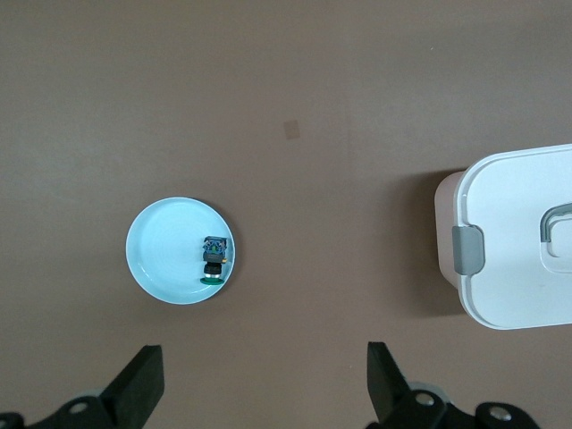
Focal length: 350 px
Input: 9 centimeters wide hole, the light blue plate pass or not
(Y/N)
Output: N
Input: Tell me how far into the scene the light blue plate sits, measured from the camera. A rough figure will do.
Output: Maybe 60 centimeters.
